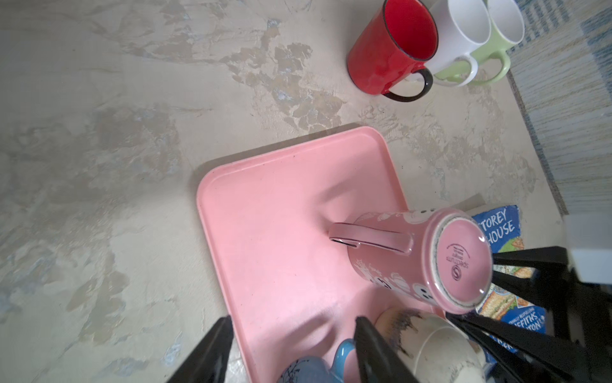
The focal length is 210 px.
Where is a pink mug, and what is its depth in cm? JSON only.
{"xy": [426, 256], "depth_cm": 18.2}
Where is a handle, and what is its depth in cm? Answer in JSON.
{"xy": [373, 237], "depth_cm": 21.6}
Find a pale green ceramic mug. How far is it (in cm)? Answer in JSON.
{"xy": [504, 15], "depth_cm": 33.2}
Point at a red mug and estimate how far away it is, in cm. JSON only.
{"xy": [392, 51], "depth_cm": 25.8}
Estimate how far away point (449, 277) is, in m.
0.183
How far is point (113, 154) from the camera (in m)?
0.219
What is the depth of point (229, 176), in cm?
24.9
